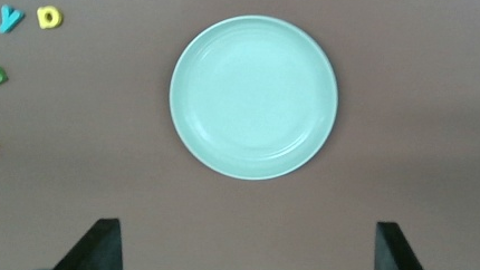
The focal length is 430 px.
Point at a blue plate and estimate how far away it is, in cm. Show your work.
Position in the image: (253, 86)
Edge pixels: (170, 97), (337, 97)
Size in pixels = 337 - 170 = 167 px
True size ≈ 20.0 cm
Depth = focal length × true size / size in pixels = 430 × 20.0 / 167 = 51.5 cm
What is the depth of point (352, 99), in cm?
53.3
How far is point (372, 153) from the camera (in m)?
0.542
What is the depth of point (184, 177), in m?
0.556
